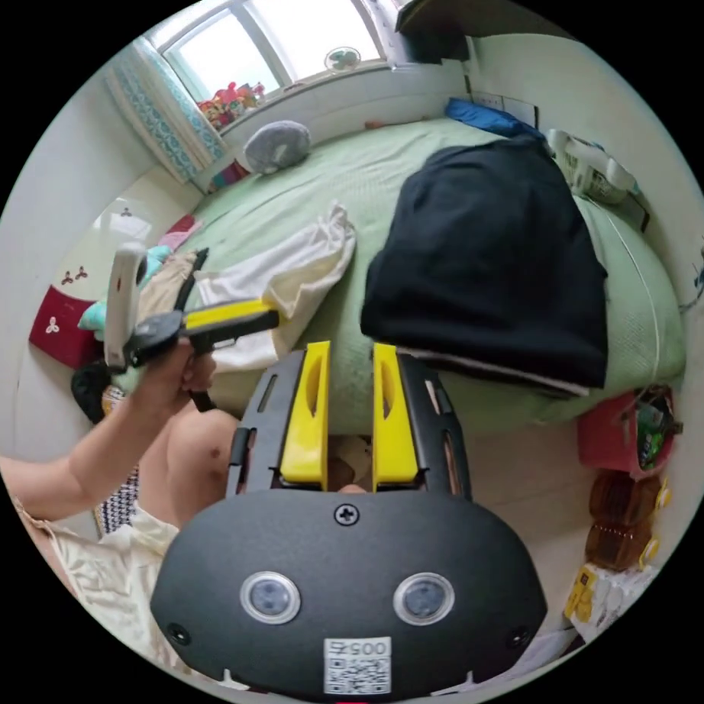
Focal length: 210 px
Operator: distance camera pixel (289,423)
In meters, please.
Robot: 0.074 m.
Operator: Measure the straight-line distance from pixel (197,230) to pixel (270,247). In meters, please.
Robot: 0.936 m.
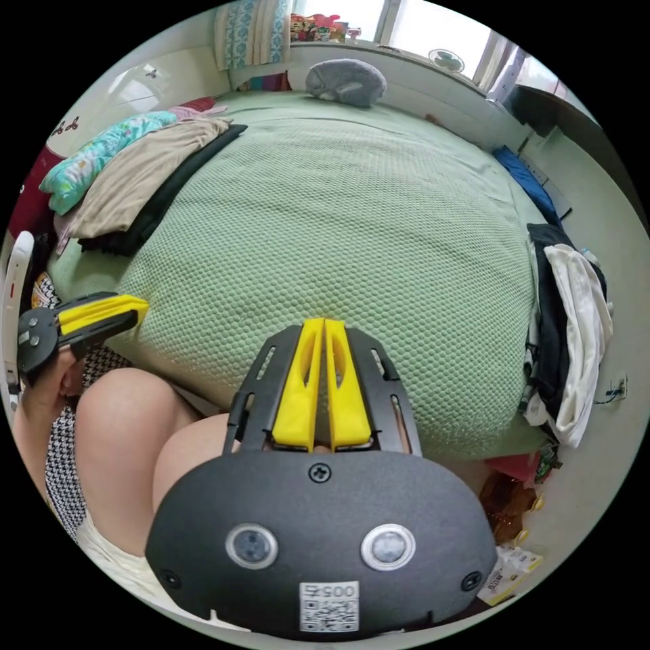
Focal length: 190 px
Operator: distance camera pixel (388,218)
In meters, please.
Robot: 0.162 m.
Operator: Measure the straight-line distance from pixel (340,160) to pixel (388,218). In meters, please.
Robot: 0.136 m.
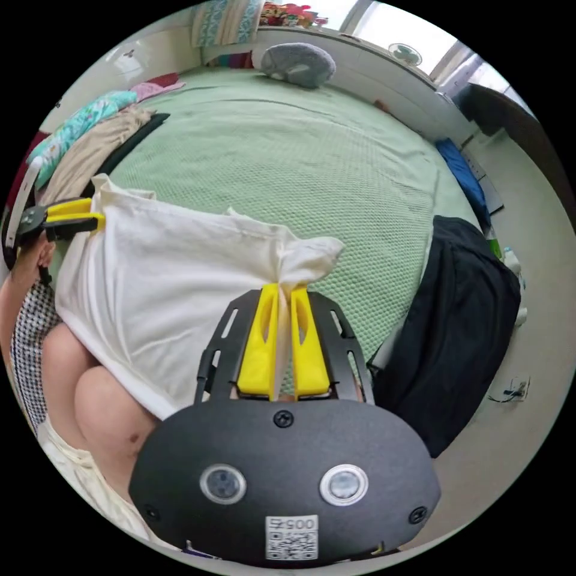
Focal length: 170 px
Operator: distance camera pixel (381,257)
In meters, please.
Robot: 0.216 m.
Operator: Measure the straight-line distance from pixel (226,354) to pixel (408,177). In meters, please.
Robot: 0.523 m.
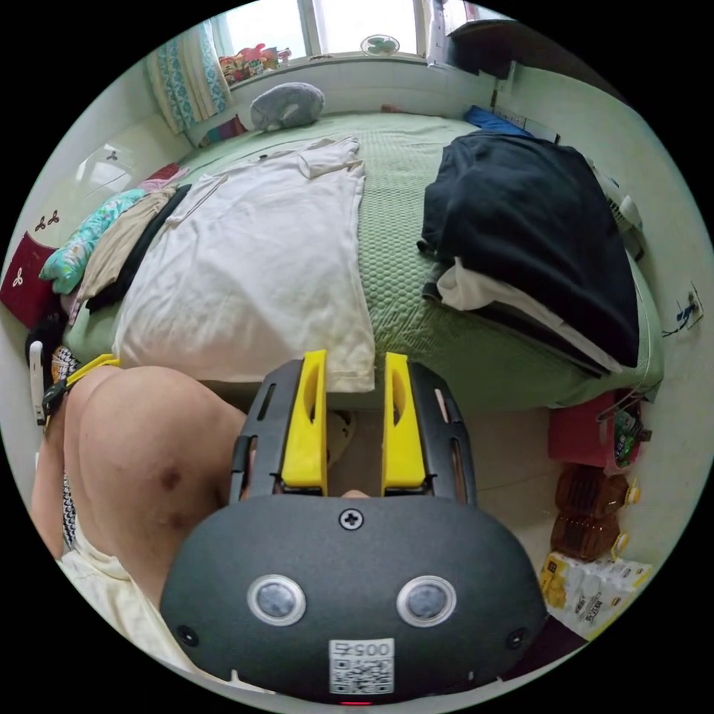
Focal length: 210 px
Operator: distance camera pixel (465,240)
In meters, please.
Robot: 0.112 m.
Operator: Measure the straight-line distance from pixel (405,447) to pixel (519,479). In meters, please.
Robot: 0.742 m.
